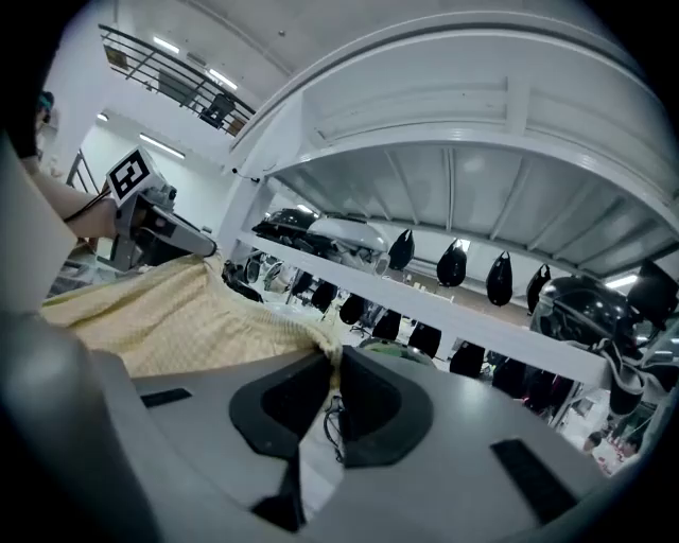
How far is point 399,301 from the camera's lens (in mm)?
283

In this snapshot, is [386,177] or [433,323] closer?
[433,323]

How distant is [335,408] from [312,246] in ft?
1.73

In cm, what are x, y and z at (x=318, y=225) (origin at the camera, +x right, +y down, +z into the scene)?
(-7.8, -16.2, 59.6)

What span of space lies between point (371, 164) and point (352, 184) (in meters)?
0.21

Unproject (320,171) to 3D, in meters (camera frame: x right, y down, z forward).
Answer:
(-0.087, -0.456, 0.687)

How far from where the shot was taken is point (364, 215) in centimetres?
109.5

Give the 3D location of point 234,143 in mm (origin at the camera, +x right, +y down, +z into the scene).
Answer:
(-1942, -2316, 2226)

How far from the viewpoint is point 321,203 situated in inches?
44.92

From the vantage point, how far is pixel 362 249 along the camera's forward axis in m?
0.60

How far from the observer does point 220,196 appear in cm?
343.0

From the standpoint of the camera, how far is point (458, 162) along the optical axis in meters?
0.36

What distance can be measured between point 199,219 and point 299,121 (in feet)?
12.81

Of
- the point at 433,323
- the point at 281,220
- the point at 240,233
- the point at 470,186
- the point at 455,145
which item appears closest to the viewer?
the point at 433,323

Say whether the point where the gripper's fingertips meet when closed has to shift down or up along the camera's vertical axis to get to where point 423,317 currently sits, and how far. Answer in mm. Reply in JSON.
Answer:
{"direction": "down", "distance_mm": 33}

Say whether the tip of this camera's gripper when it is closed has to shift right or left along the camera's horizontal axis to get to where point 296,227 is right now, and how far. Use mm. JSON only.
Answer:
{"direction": "left", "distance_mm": 196}

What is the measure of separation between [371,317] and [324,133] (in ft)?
14.22

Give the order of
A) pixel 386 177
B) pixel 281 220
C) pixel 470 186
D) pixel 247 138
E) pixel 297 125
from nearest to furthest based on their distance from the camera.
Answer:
pixel 470 186 < pixel 386 177 < pixel 281 220 < pixel 297 125 < pixel 247 138

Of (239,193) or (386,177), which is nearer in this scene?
(386,177)

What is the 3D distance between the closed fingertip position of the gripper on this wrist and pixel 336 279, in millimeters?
268

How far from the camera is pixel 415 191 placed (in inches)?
24.08

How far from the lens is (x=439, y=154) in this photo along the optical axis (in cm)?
36.2

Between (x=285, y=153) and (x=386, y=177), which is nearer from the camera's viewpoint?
(x=386, y=177)

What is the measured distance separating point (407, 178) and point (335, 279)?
0.49 metres

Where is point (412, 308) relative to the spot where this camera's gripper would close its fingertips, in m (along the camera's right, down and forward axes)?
(0.137, 0.018, 0.161)

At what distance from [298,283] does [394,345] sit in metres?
0.99

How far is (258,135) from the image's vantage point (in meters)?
1.54
